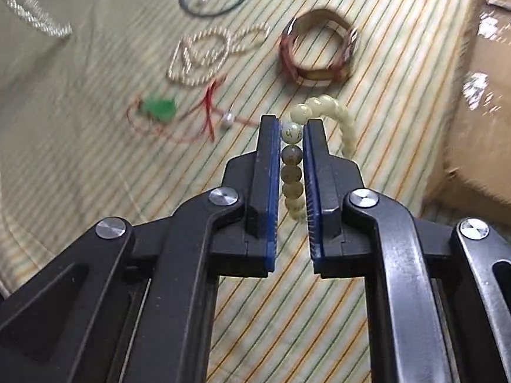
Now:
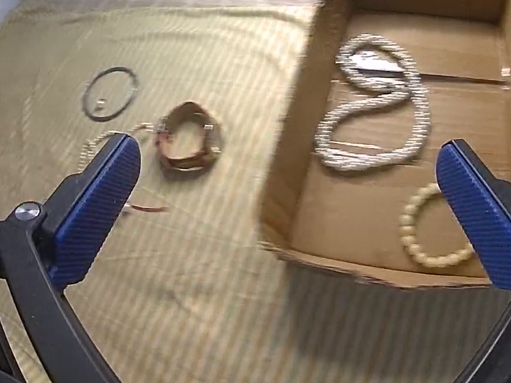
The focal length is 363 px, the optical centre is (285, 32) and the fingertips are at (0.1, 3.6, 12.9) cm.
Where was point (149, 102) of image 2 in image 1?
[267, 5]
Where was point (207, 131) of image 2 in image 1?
[350, 41]
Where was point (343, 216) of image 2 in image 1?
[492, 158]
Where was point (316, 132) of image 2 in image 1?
[469, 63]
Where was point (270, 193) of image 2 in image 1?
[450, 120]
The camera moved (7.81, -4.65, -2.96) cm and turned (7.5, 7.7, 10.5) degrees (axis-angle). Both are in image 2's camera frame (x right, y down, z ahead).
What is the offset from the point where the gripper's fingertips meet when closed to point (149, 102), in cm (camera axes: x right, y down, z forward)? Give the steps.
Match in image 1: (267, 5)
Lens distortion: too large to triangulate
Depth by eye ≈ 34.0 cm
Right of the camera ≈ -13.6 cm
Down from the camera ≈ 7.0 cm
Offset = (right, down, depth) − fingertips = (-13.6, 7.0, 34.0) − (0.1, 3.6, 12.9) = (-13.7, 3.4, 21.1) cm
Between the fingers? no
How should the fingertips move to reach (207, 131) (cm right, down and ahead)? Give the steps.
Match in image 1: (350, 41)
Lens distortion: small
Corrected for the turn = (350, 41) rotated by (-7.5, -7.7, -10.5) degrees = (306, 81)
Parallax in x = 306 − 207 = 99 px
Pixels from centre = 306 − 285 = 21 px
Depth = (focal length × move right − pixels from centre × move ahead) / parallax = (363 × 7.81 − 21 × (-2.96)) / 99 = (2835.03 − (-62.16)) / 99 = 2897.19 / 99 = 29.3 cm
Right of the camera ≈ -6.5 cm
Down from the camera ≈ 8.3 cm
Offset = (right, down, depth) − fingertips = (-6.5, 8.3, 29.3) − (0.1, 3.6, 12.9) = (-6.6, 4.7, 16.4) cm
Between the fingers? no
